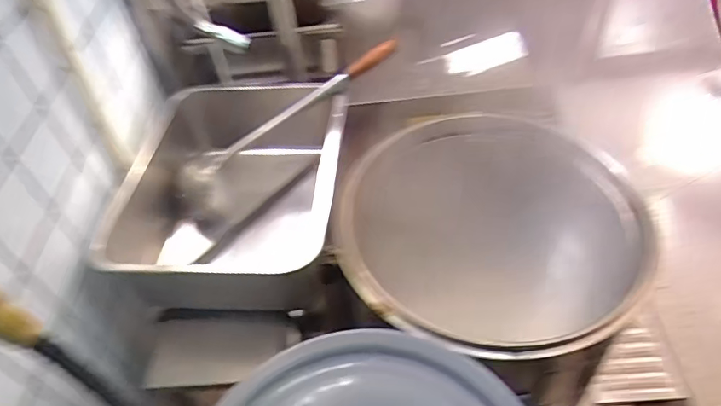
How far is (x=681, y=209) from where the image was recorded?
166.6 centimetres

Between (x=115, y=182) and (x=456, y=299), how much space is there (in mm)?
659

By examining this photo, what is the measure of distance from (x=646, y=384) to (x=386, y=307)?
102.2 centimetres

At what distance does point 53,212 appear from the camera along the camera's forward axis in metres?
0.69

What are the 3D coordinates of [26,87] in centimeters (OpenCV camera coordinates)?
(-43.6, -15.1, 66.2)

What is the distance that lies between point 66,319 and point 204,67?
609 mm

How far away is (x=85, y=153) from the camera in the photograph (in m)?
0.78

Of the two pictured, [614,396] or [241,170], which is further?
[614,396]

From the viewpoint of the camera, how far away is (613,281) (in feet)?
3.16

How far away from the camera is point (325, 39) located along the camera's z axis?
110.2 centimetres

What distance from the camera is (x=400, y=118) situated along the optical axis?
1.11 metres

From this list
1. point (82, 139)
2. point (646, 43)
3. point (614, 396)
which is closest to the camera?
point (82, 139)

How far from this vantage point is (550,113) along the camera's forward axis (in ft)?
3.85

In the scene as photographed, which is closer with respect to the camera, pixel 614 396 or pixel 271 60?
pixel 271 60

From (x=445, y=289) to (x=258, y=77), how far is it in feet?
2.06

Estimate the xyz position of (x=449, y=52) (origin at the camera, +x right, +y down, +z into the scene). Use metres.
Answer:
(0.209, -0.353, 1.186)

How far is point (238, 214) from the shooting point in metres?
1.14

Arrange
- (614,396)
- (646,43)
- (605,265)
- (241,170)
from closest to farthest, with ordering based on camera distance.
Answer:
1. (605,265)
2. (241,170)
3. (614,396)
4. (646,43)

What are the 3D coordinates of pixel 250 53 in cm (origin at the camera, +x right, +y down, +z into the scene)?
(-23.6, -32.2, 108.8)

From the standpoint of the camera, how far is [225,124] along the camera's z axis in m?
1.04

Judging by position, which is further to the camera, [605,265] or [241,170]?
[241,170]

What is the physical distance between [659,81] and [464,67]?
54.50 inches

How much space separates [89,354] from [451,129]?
0.75m
